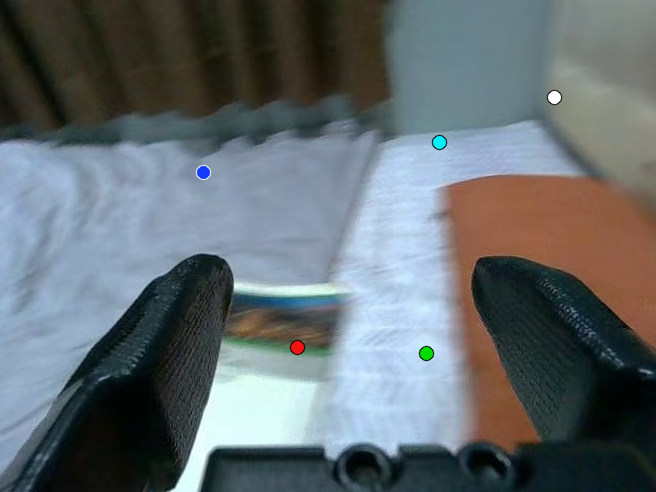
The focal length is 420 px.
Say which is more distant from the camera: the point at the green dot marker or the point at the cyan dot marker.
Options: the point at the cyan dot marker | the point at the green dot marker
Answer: the point at the cyan dot marker
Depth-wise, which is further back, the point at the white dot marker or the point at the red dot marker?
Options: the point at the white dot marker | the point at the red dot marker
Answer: the point at the white dot marker
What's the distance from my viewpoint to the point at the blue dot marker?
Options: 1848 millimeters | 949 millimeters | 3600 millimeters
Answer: 949 millimeters
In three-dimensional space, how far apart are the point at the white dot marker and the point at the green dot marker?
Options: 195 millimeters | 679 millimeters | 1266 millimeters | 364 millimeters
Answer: 679 millimeters
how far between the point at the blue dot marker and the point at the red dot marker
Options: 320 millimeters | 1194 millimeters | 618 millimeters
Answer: 618 millimeters
